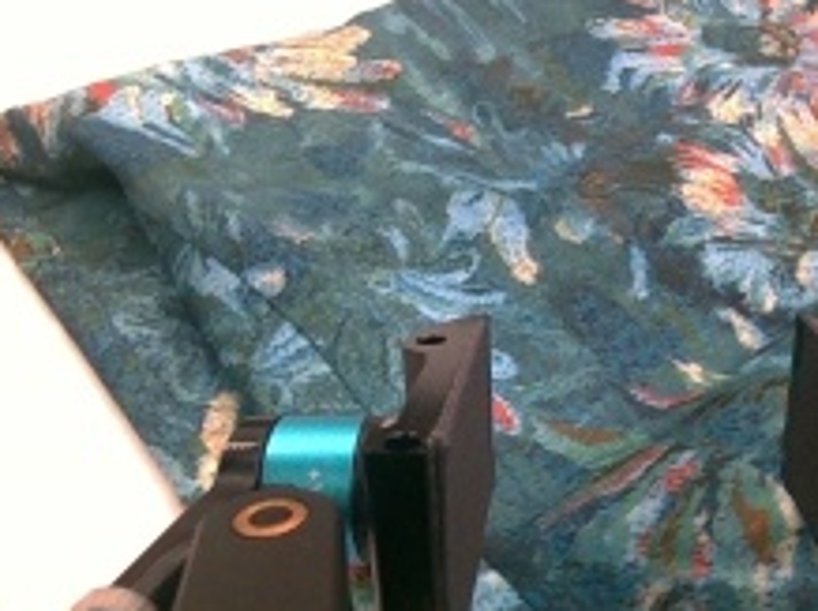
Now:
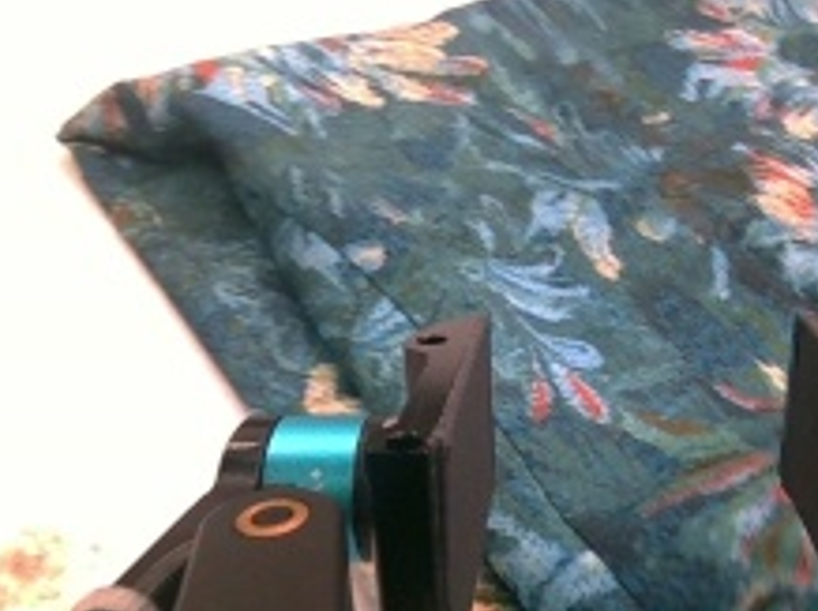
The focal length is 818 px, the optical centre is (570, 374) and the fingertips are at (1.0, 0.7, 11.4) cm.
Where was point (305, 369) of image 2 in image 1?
[204, 400]
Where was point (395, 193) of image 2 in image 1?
[303, 207]
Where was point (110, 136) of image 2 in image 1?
[6, 165]
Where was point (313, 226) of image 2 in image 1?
[211, 251]
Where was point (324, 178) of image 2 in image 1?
[222, 200]
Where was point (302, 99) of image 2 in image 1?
[204, 115]
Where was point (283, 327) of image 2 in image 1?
[183, 358]
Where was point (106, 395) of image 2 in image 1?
[0, 438]
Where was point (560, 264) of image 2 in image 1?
[477, 270]
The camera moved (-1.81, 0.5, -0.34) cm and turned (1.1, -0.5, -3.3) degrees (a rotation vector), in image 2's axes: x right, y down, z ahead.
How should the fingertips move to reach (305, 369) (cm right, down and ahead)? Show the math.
Same point in image 1: (204, 400)
Lens distortion: small
Without the rotation = (204, 400) rotated by (-1.1, 0.5, 3.3) degrees = (211, 395)
Disparity in x = 211 - 305 = -94 px
Pixels from centre = 211 - 570 = -359 px
Depth = (focal length * move right - pixels from centre * move ahead) / disparity = (818 * (-1.81) - (-359) * (-0.34)) / (-94) = (-1480.58 - 122.06) / (-94) = -1602.64 / (-94) = 17.0 cm
Right of the camera = (x - centre x) * depth / focal length = (305 - 570) * 17.0 / 818 = -5.5 cm
Down from the camera = (y - centre y) * depth / focal length = (369 - 374) * 17.0 / 818 = -0.1 cm
From the fingertips = (right, down, depth) - fingertips = (-5.5, -0.1, 17.0) - (1.0, 0.7, 11.4) = (-6.5, -0.8, 5.6) cm
Between the fingers? no
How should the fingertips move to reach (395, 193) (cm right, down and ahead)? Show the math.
Same point in image 1: (303, 207)
Lens distortion: small
Without the rotation = (303, 207) rotated by (-1.1, 0.5, 3.3) degrees = (321, 209)
Disparity in x = 321 - 395 = -74 px
Pixels from centre = 321 - 570 = -249 px
Depth = (focal length * move right - pixels from centre * move ahead) / disparity = (818 * (-1.81) - (-249) * (-0.34)) / (-74) = (-1480.58 - 84.66) / (-74) = -1565.24 / (-74) = 21.2 cm
Right of the camera = (x - centre x) * depth / focal length = (395 - 570) * 21.2 / 818 = -4.5 cm
Down from the camera = (y - centre y) * depth / focal length = (193 - 374) * 21.2 / 818 = -4.7 cm
From the fingertips = (right, down, depth) - fingertips = (-4.5, -4.7, 21.2) - (1.0, 0.7, 11.4) = (-5.5, -5.4, 9.8) cm
Between the fingers? no
